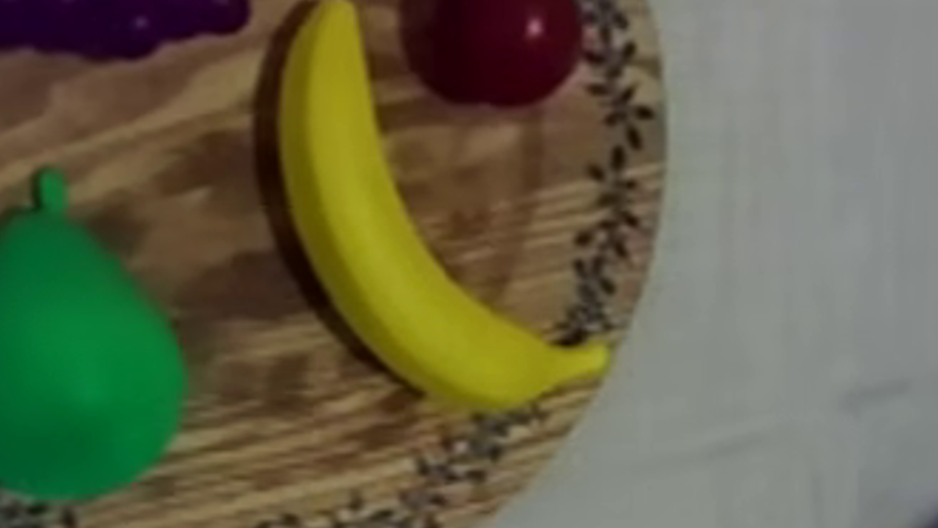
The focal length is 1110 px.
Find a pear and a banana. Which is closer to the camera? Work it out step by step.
Pear: at (69, 366), depth ~ 31.3 cm
Banana: at (443, 341), depth ~ 37.4 cm
Comparison: 31.3 < 37.4
Answer: pear
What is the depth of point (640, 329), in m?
0.444
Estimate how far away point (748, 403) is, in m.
0.468
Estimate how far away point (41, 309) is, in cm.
31.4
